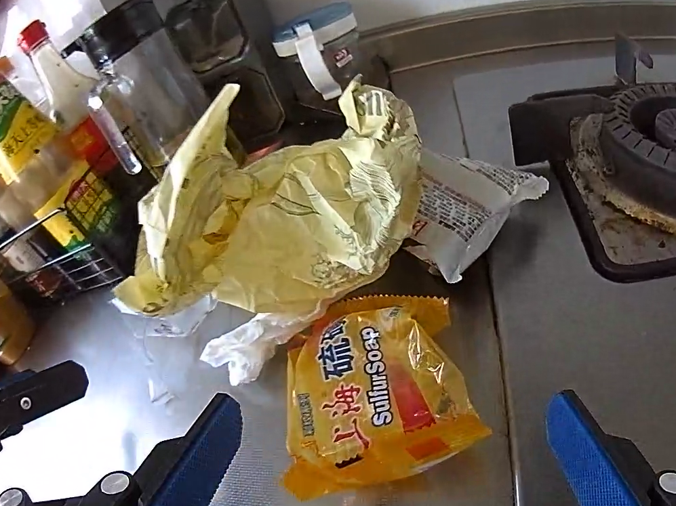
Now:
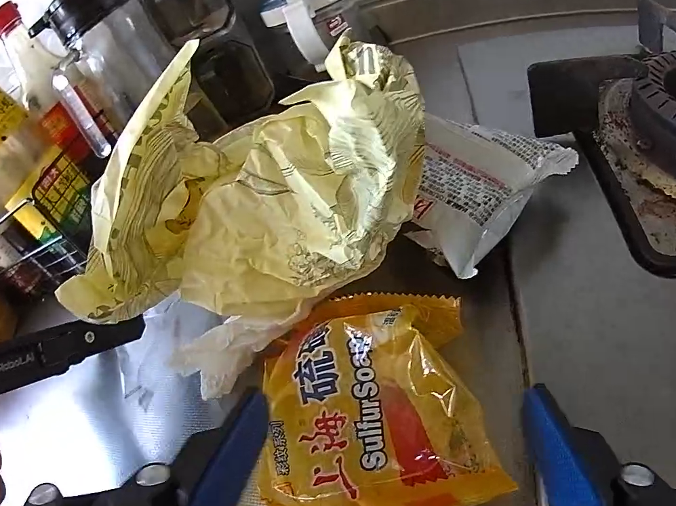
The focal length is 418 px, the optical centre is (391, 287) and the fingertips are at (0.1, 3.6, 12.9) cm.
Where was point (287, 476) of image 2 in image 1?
[312, 436]
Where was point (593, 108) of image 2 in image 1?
[567, 139]
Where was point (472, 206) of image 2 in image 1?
[459, 226]
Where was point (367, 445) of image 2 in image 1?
[377, 407]
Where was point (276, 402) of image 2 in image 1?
[302, 380]
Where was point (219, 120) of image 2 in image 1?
[234, 140]
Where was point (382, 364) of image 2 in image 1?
[388, 347]
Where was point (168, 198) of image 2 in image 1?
[213, 215]
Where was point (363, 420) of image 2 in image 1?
[373, 390]
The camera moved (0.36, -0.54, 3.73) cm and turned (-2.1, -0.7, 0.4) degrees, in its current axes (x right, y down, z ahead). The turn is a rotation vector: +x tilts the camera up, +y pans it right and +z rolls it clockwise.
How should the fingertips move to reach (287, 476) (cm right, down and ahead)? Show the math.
In image 1: (312, 436)
Lens distortion: too large to triangulate
Estimated depth ≈ 11.1 cm
Right of the camera ≈ -3.0 cm
Down from the camera ≈ 5.6 cm
Offset = (right, down, depth) - fingertips = (-3.0, 5.6, 11.1) - (0.1, 3.6, 12.9) = (-3.1, 2.0, -1.8) cm
Between the fingers? maybe
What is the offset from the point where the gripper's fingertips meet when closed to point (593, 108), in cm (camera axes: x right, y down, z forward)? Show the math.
In image 1: (567, 139)
Lens distortion: too large to triangulate
Estimated depth ≈ 17.9 cm
Right of the camera ≈ 10.2 cm
Down from the camera ≈ -9.0 cm
Offset = (right, down, depth) - fingertips = (10.2, -9.0, 17.9) - (0.1, 3.6, 12.9) = (10.1, -12.6, 5.0) cm
Between the fingers? no
